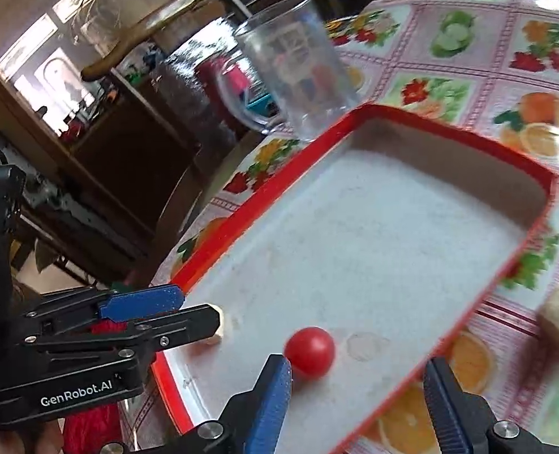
The camera is separated from the spot at (x=189, y=32) by 71.8 centimeters.
From where the picture was taken, the spot at (x=507, y=159) is about 20.8 centimeters away.
The depth of the spot at (x=322, y=269) exceeds that of the spot at (x=547, y=306) by 12.3 centimeters.
The 3D distance between the spot at (x=189, y=32) and the spot at (x=322, y=269) comes to 72.5 centimeters.
Between the spot at (x=452, y=121) and the spot at (x=530, y=225), the one that lies farther from the camera is the spot at (x=452, y=121).
